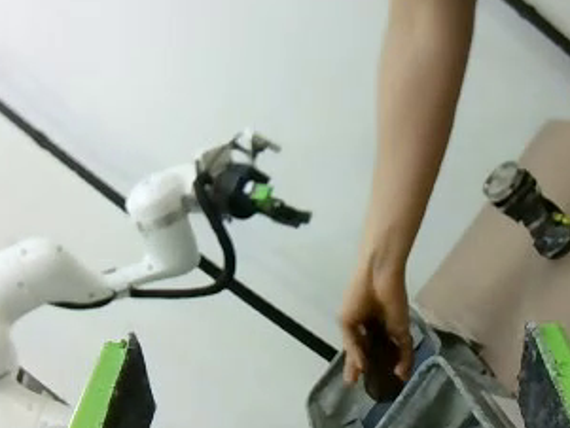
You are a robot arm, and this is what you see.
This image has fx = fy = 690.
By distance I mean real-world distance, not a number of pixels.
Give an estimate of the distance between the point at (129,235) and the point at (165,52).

approximately 0.41 m

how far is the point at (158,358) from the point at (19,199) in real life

approximately 0.50 m

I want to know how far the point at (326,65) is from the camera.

approximately 1.47 m

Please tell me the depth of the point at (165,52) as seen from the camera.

approximately 1.45 m

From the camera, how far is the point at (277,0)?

approximately 1.45 m

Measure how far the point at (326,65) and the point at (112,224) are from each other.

approximately 0.59 m

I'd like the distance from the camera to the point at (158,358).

approximately 1.62 m

